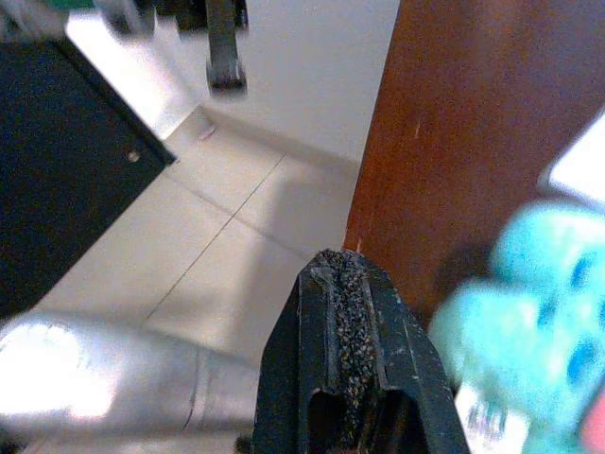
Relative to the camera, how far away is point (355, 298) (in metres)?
0.08

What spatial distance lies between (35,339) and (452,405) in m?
0.31

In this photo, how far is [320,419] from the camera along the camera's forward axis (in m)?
0.06

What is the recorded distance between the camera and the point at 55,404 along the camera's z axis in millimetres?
266

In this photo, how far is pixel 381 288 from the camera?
0.08 m

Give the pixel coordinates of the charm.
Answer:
(535, 285)

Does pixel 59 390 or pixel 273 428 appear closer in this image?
pixel 273 428

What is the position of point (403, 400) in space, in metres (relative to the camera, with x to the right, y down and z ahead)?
(0.017, 0.029, 0.063)

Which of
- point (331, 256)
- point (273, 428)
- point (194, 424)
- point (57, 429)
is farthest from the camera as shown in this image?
point (194, 424)

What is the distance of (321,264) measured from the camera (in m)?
0.09

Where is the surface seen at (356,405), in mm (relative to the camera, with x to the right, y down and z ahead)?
(9, 30, 64)

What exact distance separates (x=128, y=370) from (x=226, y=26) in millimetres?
271

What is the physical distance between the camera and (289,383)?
0.214ft

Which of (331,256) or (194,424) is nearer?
(331,256)

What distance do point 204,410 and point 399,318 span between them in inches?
13.64

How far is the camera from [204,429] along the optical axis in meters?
0.37

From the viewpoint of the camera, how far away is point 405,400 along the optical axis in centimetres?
6.3
